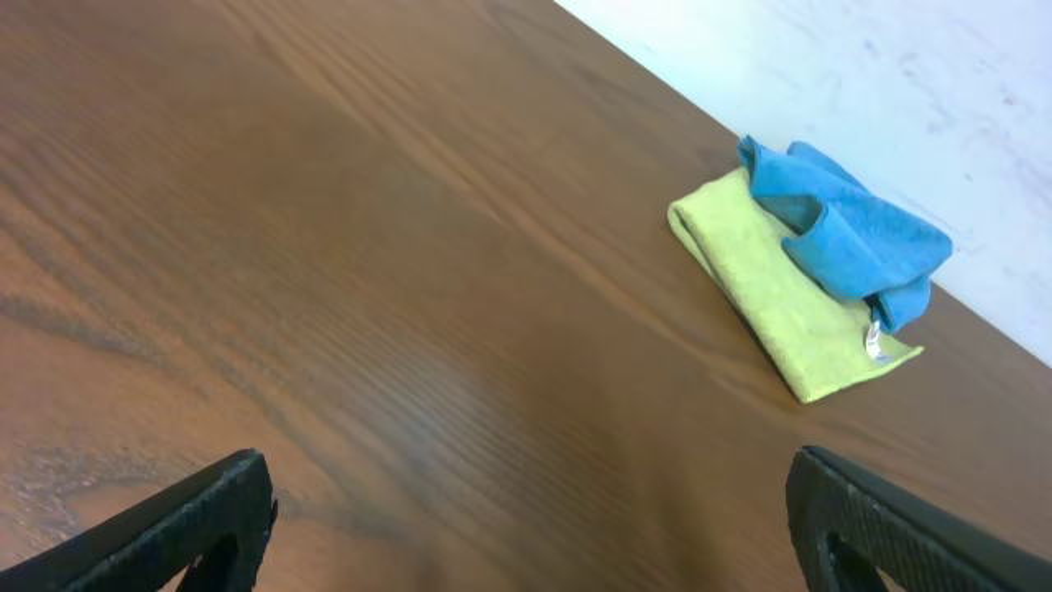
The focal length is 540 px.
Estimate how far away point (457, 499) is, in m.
0.22
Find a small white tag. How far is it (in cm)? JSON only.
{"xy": [875, 351], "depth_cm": 41.8}
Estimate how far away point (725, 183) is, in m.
0.45
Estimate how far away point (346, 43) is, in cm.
36.1
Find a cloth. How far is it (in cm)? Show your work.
Location: (809, 328)
Edges: (687, 197), (865, 379)
Apparent size = sqrt((865 - 687)^2 + (379 - 197)^2) = 255 px
Actual size: about 18.5 cm
Distance = focal length * actual size / apparent size = 540 * 18.5 / 255 = 39.2 cm
